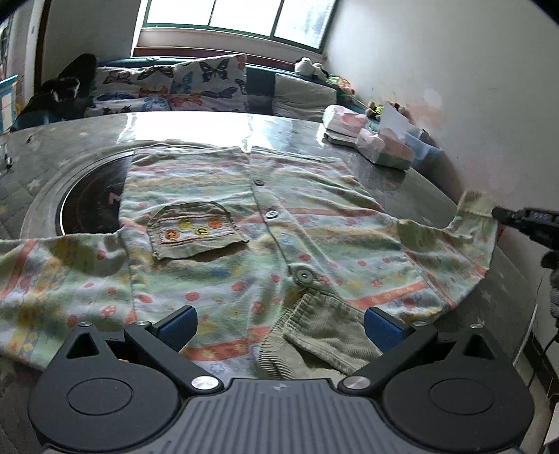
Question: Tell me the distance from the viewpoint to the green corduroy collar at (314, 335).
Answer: In this image, the depth of the green corduroy collar at (314, 335) is roughly 169 millimetres.

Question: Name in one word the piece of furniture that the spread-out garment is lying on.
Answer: Table

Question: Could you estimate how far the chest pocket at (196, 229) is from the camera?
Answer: Judging by eye, the chest pocket at (196, 229) is 229 millimetres from the camera.

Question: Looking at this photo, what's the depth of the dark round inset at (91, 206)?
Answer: The distance from the camera to the dark round inset at (91, 206) is 219 millimetres.

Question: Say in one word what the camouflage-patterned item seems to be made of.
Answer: Fabric

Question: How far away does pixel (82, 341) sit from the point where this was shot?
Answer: From where the picture was taken, pixel (82, 341) is about 70 millimetres away.

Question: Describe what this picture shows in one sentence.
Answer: A camouflage-patterned jacket is spread out on a grey table, with two rounded black gripper fingers in the foreground and some boxes near the far edge.

